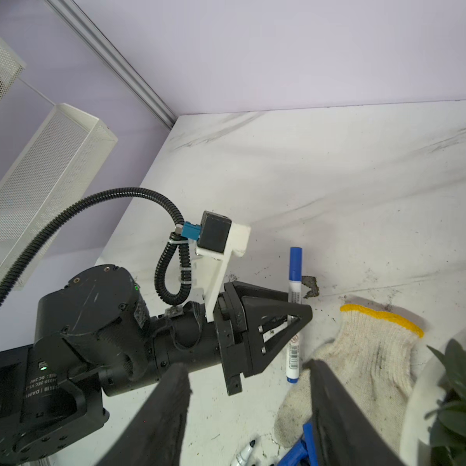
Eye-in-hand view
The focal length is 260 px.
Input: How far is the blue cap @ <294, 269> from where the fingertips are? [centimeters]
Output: 20.8 centimeters
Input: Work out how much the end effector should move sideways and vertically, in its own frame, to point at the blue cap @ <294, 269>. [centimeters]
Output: right: 5.9 centimeters and down: 8.6 centimeters
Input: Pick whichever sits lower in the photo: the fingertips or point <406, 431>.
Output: point <406, 431>
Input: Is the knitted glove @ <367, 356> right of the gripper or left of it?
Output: right
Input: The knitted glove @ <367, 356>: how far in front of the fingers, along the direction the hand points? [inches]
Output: 4.5 inches
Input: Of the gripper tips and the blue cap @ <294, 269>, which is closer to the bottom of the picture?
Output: the gripper tips
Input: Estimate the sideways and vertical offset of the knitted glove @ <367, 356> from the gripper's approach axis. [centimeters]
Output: right: 12.4 centimeters and down: 13.9 centimeters
